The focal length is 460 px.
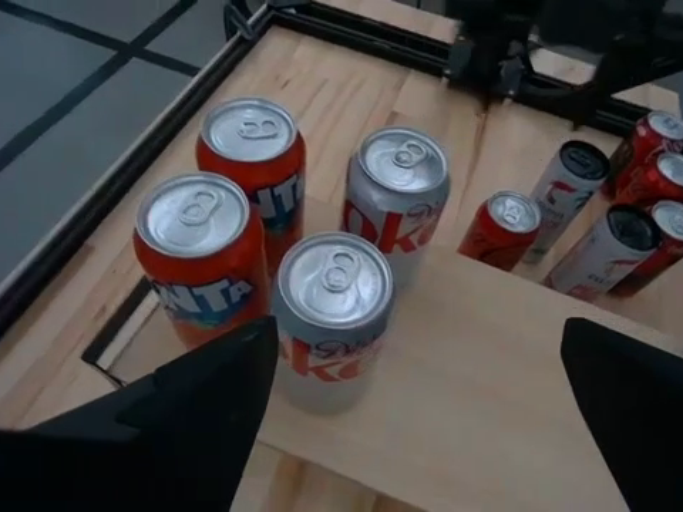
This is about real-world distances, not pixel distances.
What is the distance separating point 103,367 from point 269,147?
17.0 cm

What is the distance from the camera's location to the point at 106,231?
1.762 ft

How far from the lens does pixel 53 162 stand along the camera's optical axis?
1641 mm

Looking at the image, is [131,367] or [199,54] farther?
[199,54]

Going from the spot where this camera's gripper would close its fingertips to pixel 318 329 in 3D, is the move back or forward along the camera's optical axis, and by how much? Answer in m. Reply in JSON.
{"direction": "forward", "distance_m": 0.094}

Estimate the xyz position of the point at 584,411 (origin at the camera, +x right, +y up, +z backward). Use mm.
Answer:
(52, -33, -93)

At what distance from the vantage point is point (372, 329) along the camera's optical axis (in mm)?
210

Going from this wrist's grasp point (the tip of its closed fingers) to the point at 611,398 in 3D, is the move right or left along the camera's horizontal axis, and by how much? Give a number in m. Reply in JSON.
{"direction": "right", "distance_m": 0.031}

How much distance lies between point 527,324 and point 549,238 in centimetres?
20.6

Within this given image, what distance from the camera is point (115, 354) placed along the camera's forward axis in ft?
1.016

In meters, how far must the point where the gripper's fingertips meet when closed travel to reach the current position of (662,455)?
0.052

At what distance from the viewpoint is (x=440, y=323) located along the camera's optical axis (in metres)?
0.348

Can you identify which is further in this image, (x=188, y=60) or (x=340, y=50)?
(x=188, y=60)

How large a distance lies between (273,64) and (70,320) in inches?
18.63

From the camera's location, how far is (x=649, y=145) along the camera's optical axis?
544 mm

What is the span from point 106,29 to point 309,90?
5.958 ft

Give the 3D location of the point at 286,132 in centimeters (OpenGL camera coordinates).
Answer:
(-3.2, 7.3, -27.6)

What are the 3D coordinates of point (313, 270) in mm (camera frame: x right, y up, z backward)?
(-13, -7, -221)

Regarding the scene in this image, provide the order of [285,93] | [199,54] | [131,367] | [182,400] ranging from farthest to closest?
[199,54]
[285,93]
[131,367]
[182,400]

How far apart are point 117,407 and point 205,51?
2.237 metres

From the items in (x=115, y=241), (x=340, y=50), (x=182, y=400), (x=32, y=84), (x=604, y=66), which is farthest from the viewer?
(x=32, y=84)

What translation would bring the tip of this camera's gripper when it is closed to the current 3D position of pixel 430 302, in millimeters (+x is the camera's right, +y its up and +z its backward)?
(50, -16, -249)

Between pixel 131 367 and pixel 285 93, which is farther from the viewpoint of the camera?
pixel 285 93

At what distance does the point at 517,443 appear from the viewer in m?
0.301

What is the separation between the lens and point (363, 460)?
0.289 metres

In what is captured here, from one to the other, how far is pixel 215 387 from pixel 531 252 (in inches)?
21.11

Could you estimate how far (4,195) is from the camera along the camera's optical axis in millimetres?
1552
